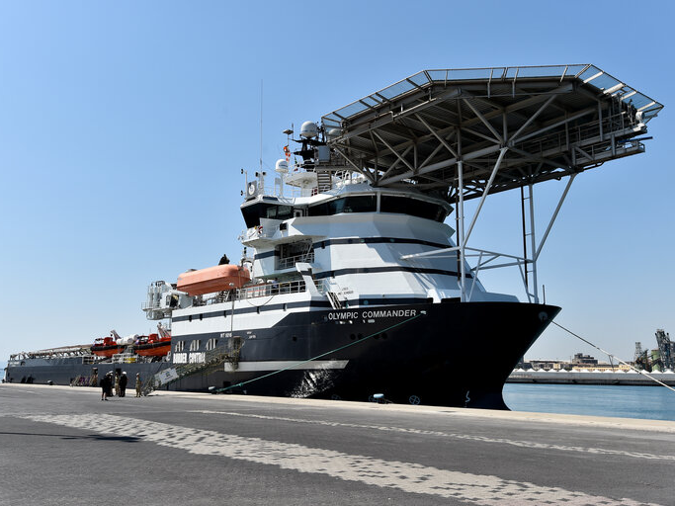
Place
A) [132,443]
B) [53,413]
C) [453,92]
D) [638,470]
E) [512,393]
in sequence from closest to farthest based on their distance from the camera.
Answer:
[638,470] < [132,443] < [53,413] < [453,92] < [512,393]

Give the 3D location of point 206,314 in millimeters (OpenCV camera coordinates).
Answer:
(-7440, 3497, 32385)

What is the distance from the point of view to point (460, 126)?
80.2 feet

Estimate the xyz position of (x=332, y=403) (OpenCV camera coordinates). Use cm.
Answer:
(-18, 564, 2136)

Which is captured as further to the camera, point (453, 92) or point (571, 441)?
point (453, 92)

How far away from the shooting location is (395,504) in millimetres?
5752

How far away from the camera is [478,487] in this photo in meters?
6.50

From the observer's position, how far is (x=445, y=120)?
24535mm

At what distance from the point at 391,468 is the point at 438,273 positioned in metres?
19.3

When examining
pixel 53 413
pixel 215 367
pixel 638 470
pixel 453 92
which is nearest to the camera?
pixel 638 470

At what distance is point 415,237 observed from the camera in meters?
27.4

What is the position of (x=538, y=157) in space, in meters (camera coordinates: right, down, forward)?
(8.85, -4.21, 25.09)

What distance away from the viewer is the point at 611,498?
5942 mm

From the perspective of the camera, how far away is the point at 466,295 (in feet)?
86.0

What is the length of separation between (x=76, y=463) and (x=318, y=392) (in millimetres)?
16888

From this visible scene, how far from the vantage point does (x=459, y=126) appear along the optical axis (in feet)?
80.3

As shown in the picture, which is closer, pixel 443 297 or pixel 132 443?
pixel 132 443

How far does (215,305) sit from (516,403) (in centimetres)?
3165

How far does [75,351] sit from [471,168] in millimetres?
44432

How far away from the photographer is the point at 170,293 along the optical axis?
44.3 meters

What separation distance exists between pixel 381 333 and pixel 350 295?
11.0 ft

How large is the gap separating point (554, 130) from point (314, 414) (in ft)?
55.4

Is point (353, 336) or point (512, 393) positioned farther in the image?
point (512, 393)
